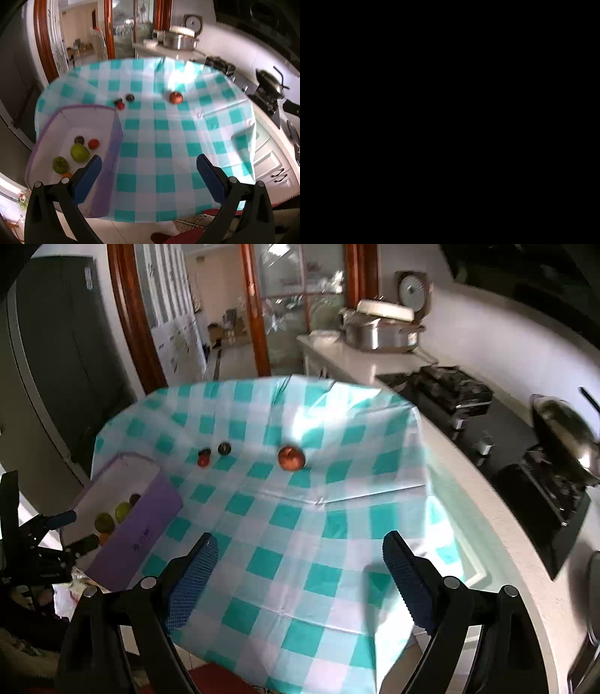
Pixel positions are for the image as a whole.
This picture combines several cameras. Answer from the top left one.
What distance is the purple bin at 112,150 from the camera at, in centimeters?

Around 28.5 cm.

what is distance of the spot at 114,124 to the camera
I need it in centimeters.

About 29.6 cm.

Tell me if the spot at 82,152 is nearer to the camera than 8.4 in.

No.

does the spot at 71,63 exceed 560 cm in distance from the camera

No.

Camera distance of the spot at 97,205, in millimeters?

The camera is 183 mm from the spot at 97,205.

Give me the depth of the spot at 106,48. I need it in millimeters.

That's 1104 mm.

